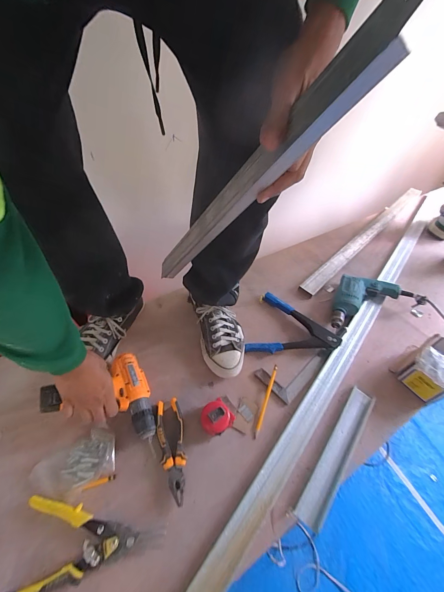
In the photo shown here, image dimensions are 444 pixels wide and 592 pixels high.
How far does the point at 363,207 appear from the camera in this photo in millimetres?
1680

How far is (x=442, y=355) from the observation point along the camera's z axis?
67.8 cm

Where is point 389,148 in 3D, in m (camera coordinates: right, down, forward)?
(0.954, -0.841, 1.615)

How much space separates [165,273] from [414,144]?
1.68 metres

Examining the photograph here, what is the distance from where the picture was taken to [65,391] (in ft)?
1.68

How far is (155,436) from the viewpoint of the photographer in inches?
22.51

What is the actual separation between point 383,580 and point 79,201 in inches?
57.79

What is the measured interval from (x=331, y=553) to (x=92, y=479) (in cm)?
96.6

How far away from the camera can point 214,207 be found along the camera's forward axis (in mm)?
451

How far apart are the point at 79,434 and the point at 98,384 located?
139 mm

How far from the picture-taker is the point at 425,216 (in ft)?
4.68

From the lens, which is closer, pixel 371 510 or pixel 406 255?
pixel 406 255

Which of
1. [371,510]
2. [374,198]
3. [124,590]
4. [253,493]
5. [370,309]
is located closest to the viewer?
[124,590]

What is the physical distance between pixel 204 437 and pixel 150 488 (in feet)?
0.44

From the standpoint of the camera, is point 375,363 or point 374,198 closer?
point 375,363

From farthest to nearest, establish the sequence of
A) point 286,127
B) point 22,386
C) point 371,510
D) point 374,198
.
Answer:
point 374,198
point 371,510
point 22,386
point 286,127

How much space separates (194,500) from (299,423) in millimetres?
258

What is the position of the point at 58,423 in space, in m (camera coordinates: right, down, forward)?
(-0.338, 0.263, 0.585)

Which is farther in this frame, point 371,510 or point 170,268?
point 371,510

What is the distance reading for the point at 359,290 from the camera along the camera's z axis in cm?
85.1

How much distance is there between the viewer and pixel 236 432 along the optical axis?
60.8cm

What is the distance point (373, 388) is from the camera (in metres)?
0.70

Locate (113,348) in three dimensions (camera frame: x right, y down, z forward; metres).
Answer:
(-0.261, 0.126, 0.683)
